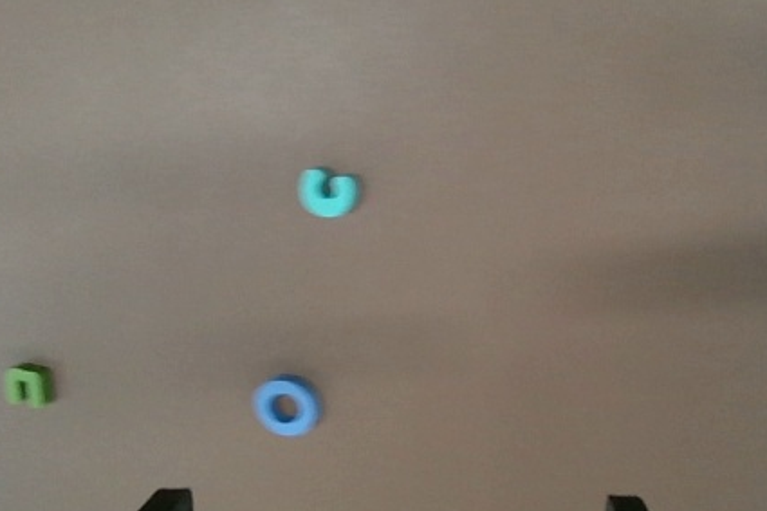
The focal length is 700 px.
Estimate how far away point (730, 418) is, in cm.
32.7
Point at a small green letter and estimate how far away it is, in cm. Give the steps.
Pixel: (29, 385)
Opposite edges: (4, 385), (53, 385)
Span in pixels = 53 - 4 = 49 px
Actual span ≈ 2.8 cm
Depth = focal length * actual span / span in pixels = 700 * 2.8 / 49 = 40.0 cm
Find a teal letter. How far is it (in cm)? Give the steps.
Pixel: (327, 194)
Opposite edges: (298, 193), (360, 193)
Span in pixels = 360 - 298 = 62 px
Actual span ≈ 2.9 cm
Depth = focal length * actual span / span in pixels = 700 * 2.9 / 62 = 32.7 cm
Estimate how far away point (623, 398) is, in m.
0.334
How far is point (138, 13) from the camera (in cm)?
32.8
